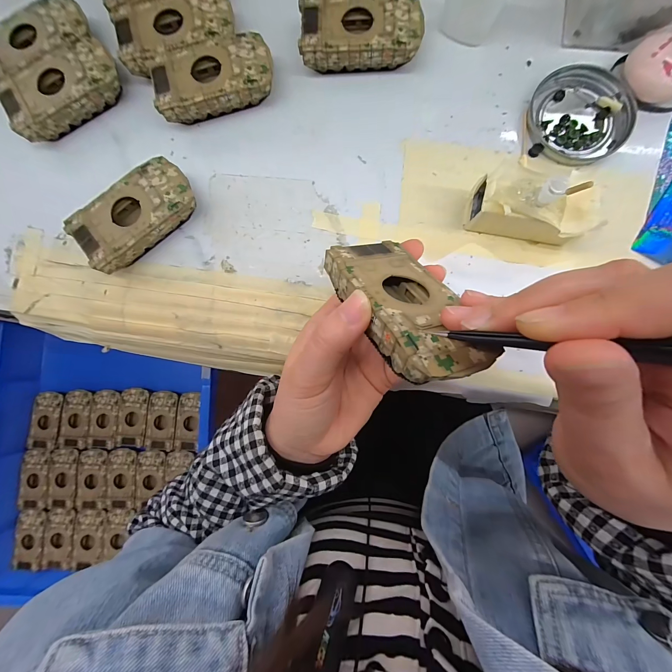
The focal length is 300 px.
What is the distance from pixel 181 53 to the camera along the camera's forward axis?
24.4 centimetres

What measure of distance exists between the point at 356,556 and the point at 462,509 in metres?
0.116

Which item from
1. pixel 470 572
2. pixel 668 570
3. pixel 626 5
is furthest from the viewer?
pixel 626 5

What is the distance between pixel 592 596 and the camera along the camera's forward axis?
17.0 centimetres

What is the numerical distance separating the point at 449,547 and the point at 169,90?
404 millimetres

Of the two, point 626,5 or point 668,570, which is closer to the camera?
point 668,570

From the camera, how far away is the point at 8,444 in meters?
0.499

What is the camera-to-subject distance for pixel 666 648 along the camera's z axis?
0.493 ft

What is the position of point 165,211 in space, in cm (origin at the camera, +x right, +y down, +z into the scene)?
(-13.3, -9.7, 23.5)

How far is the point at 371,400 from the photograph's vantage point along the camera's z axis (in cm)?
20.4

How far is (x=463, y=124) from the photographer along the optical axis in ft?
0.832

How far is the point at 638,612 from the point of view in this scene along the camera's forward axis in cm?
16.6

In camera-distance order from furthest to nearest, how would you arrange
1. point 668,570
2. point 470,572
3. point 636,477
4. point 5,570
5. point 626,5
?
1. point 5,570
2. point 626,5
3. point 470,572
4. point 668,570
5. point 636,477

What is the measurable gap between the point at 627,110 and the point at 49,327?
51.7cm

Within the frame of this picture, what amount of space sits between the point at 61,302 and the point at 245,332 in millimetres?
162

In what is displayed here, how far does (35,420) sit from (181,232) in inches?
20.84

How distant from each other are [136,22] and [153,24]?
1.4cm

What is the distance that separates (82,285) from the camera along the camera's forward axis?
25.5 centimetres

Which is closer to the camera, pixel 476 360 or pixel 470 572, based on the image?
pixel 476 360

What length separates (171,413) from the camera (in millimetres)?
522

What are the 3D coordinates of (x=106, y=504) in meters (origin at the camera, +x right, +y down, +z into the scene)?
(-0.392, 0.289, 0.517)

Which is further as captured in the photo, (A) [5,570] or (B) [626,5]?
(A) [5,570]

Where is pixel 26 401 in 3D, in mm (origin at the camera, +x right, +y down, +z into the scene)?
(-545, 115, 530)
